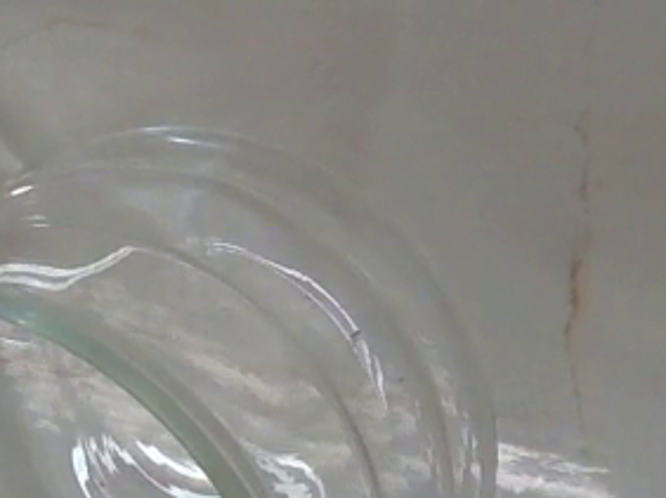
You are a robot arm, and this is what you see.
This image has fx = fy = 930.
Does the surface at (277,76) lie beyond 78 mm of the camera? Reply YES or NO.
YES

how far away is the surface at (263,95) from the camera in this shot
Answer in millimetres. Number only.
165

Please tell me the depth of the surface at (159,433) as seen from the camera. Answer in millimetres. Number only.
174

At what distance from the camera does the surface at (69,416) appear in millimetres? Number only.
175

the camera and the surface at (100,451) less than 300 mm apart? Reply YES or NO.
YES

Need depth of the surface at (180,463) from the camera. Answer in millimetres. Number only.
175

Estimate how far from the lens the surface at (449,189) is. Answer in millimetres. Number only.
165

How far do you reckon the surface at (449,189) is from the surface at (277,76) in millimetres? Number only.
36

